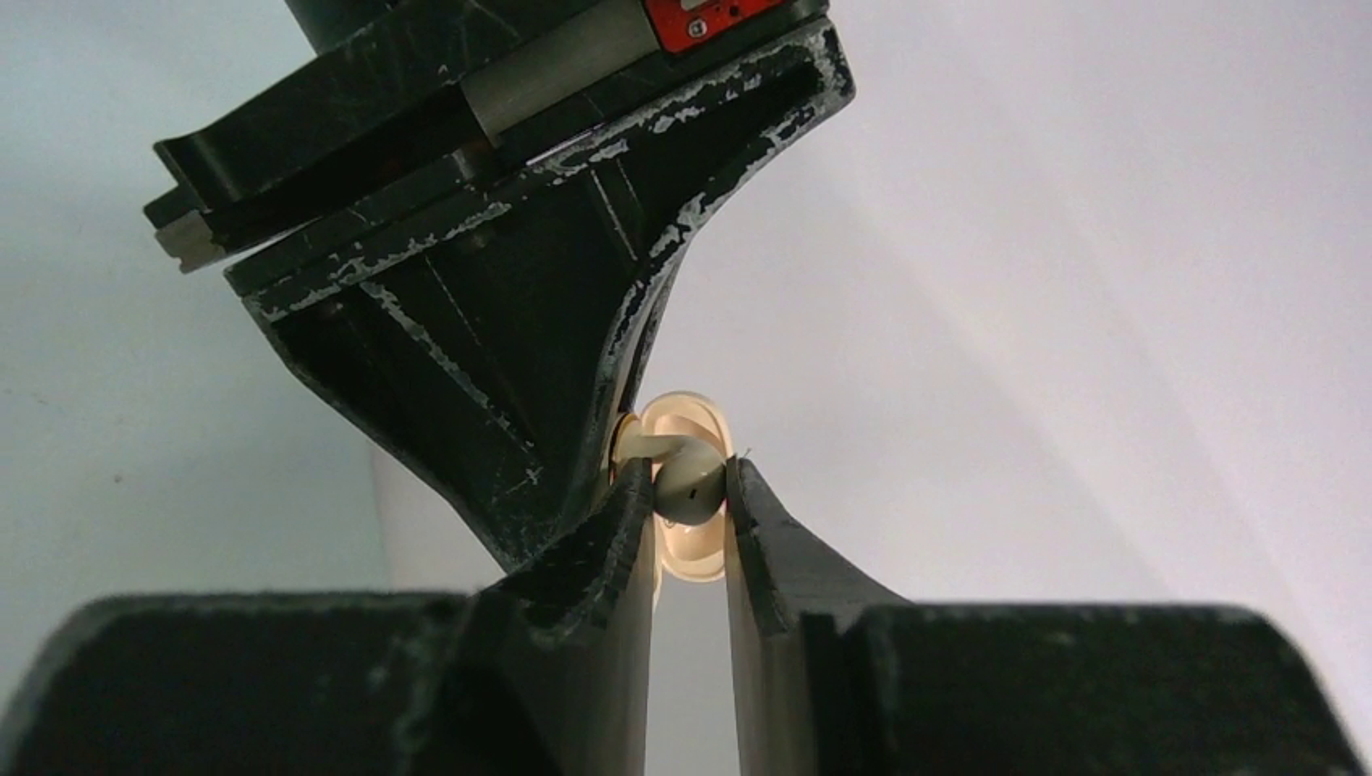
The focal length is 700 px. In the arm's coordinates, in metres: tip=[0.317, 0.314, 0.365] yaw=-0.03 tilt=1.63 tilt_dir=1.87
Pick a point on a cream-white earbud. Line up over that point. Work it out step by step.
Cream-white earbud: at (688, 485)
Spot straight below the gripper: (689, 470)
Error right in the image ≈ -0.002 m
Error up in the image ≈ -0.006 m
Image right, in the arm's axes = (cos(yaw), sin(yaw)) = (cos(-0.03), sin(-0.03)) = (1.000, -0.030)
Image up, in the arm's axes = (-sin(yaw), cos(yaw)) = (0.030, 1.000)
Move = error right × image right + error up × image up = -0.002 × (1.000, -0.030) + (-0.006) × (0.030, 1.000) = (-0.002, -0.006) m
Goal = tip + move = (0.317, 0.314) + (-0.002, -0.006) = (0.315, 0.308) m
Length of the move = √((-0.002)² + (-0.006)²) = 0.006 m
Already lined up (within 0.02 m)? 0.006 < 0.02, so yes
